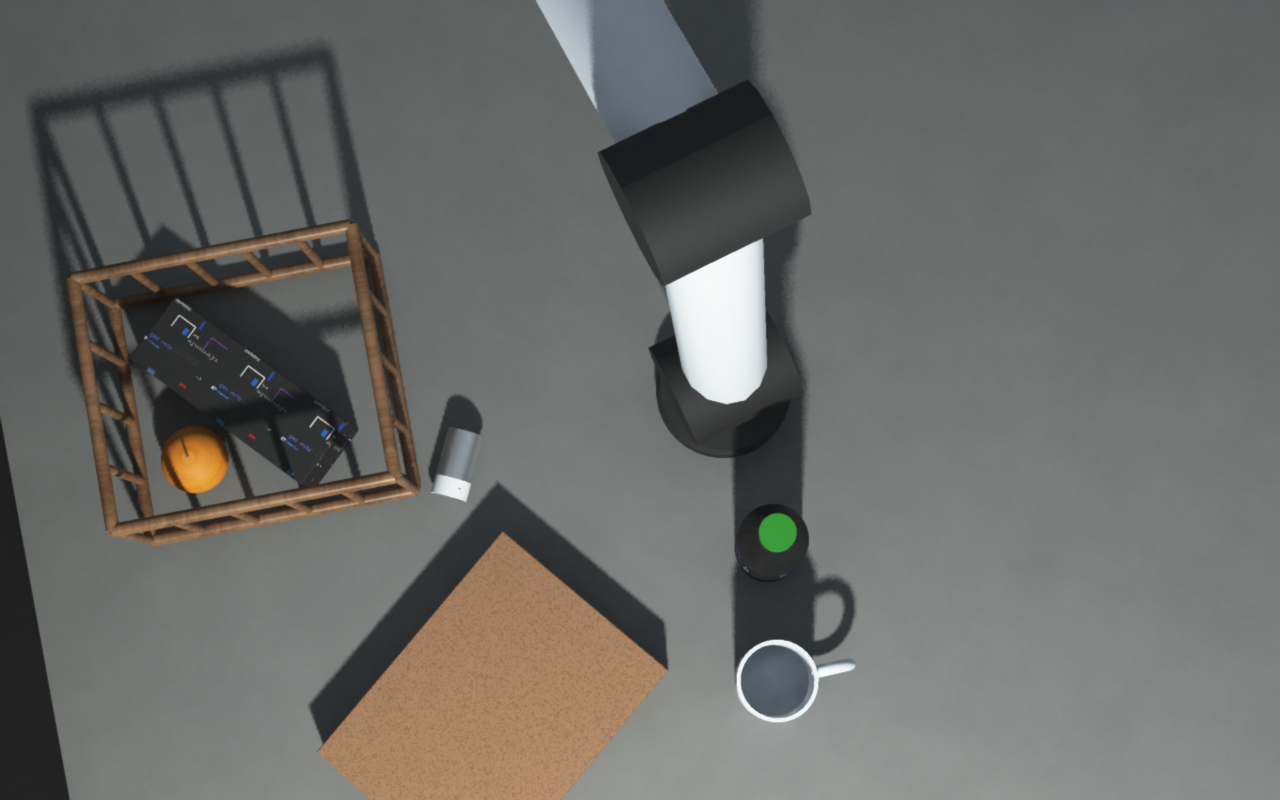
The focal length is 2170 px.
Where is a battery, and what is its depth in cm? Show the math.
Pixel: (457, 464)
Opposite edges: (448, 497), (467, 430)
Apparent size = sqrt((467 - 448)^2 + (497 - 430)^2) = 70 px
True size ≈ 6.3 cm
Distance = focal length * true size / apparent size = 2170 * 6.3 / 70 = 195.3 cm
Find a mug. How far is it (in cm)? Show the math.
Pixel: (781, 679)
Opposite edges: (781, 721), (800, 648)
Apparent size = sqrt((800 - 781)^2 + (721 - 648)^2) = 75 px
True size ≈ 6.7 cm
Distance = focal length * true size / apparent size = 2170 * 6.7 / 75 = 193.9 cm
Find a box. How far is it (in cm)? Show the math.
Pixel: (243, 393)
Opposite edges: (152, 326), (334, 460)
Apparent size = sqrt((334 - 152)^2 + (460 - 326)^2) = 226 px
True size ≈ 20.1 cm
Distance = focal length * true size / apparent size = 2170 * 20.1 / 226 = 193.0 cm
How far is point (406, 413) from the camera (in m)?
1.973
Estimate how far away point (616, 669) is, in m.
1.903
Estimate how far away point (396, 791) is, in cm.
189.4
